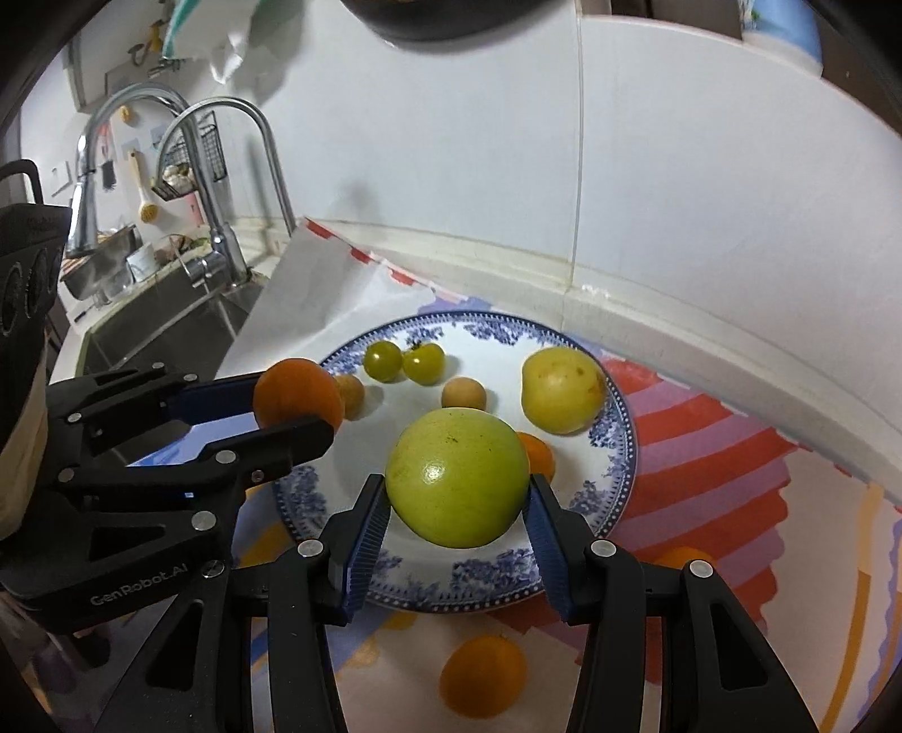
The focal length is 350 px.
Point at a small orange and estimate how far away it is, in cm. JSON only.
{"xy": [296, 388], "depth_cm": 13.2}
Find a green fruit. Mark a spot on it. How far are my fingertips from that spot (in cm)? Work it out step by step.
Where the fingertips would meet: pixel (459, 483), depth ~ 12.9 cm
Green fruit: pixel (458, 467), depth ~ 9.9 cm
Ahead = object depth - fingertip depth = 9.9 - 12.9 = -3.0 cm
Right of the fingertips ~ -0.1 cm
Down from the fingertips ~ -1.4 cm
Total distance = sqrt(ahead**2 + right**2 + down**2) = sqrt((-3.0)**2 + (-0.1)**2 + (-1.4)**2) = 3.3 cm
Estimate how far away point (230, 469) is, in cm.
8.9
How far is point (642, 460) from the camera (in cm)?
18.2
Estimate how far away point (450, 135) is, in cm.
21.7
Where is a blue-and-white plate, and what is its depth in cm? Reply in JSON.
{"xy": [486, 347], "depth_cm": 25.4}
